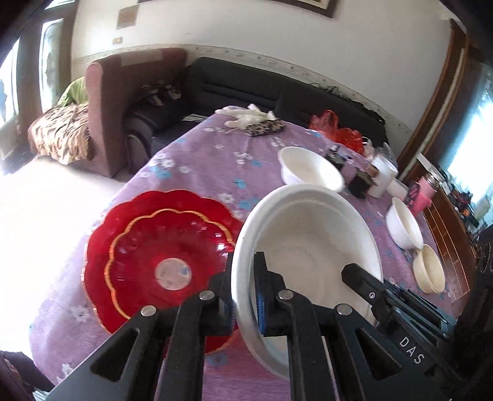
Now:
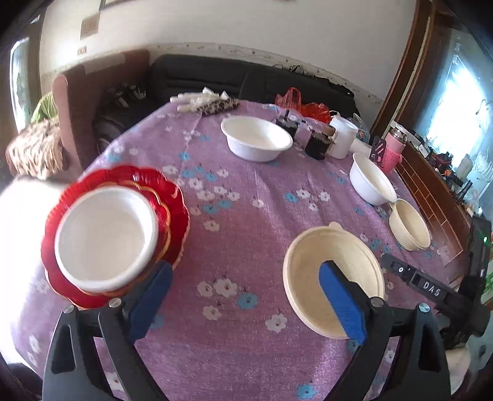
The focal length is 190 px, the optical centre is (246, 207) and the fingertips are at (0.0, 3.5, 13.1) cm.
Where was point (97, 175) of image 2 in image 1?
[152, 196]
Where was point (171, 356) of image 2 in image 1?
[232, 389]
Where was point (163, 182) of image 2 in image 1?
[230, 219]
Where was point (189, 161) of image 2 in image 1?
[244, 190]
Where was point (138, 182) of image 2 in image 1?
[202, 213]
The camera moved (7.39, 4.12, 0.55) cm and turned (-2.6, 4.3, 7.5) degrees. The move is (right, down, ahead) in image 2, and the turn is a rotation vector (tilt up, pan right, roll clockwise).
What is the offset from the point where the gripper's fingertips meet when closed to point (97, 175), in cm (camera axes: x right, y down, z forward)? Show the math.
Same point in image 1: (152, 196)
Lens distortion: too large to triangulate
Depth by eye ~ 21.1 cm
Right of the camera ~ -21.7 cm
Down from the camera ~ -4.7 cm
From the fingertips = (right, down, depth) - fingertips = (-21.7, -4.7, 21.1) - (0.0, 3.5, 13.1) = (-21.7, -8.2, 8.0) cm
Would closing now pinch that exact spot? no
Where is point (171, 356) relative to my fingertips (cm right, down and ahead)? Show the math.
Same point in image 1: (232, 389)
Lens distortion: too large to triangulate
Depth by eye ~ 13.3 cm
Right of the camera ~ -7.4 cm
Down from the camera ~ 14.7 cm
From the fingertips = (right, down, depth) - fingertips = (-7.4, 14.7, 13.3) - (0.0, 3.5, 13.1) = (-7.4, 11.2, 0.2) cm
Would closing now pinch that exact spot? no
